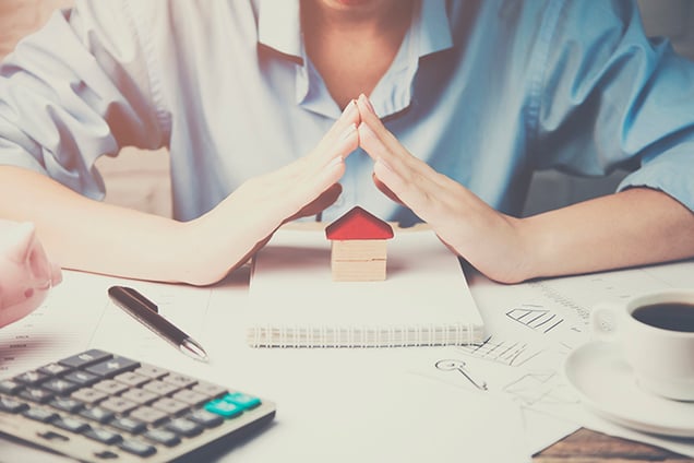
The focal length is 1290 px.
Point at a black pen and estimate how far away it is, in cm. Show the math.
Position in the image: (155, 320)
Opposite edges: (111, 286), (206, 360)
Size in pixels = √((206 − 111)² + (360 − 286)²) = 120 px
Real size ≈ 8.2 cm
Distance from the camera = focal length × real size / size in pixels = 1290 × 8.2 / 120 = 88.1 cm
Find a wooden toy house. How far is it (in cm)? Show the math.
Position in the image: (358, 246)
Opposite edges: (357, 281), (359, 208)
Size in pixels = √((359 − 357)² + (281 − 208)²) = 73 px
Real size ≈ 5.4 cm
Distance from the camera = focal length × real size / size in pixels = 1290 × 5.4 / 73 = 95.4 cm
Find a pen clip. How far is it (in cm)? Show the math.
Position in the image: (140, 298)
Opposite edges: (118, 286), (158, 310)
Size in pixels = √((158 − 118)² + (310 − 286)²) = 47 px
Real size ≈ 3.3 cm
Distance from the camera = focal length × real size / size in pixels = 1290 × 3.3 / 47 = 90.6 cm
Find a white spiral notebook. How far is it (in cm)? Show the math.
Position in the image: (359, 305)
Opposite edges: (250, 294), (473, 300)
Size in pixels = √((473 − 250)² + (300 − 294)²) = 223 px
Real size ≈ 15.6 cm
Distance from the camera = focal length × real size / size in pixels = 1290 × 15.6 / 223 = 90.2 cm
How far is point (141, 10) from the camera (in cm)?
116.2
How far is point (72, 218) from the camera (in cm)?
99.4
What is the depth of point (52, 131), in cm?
112.5
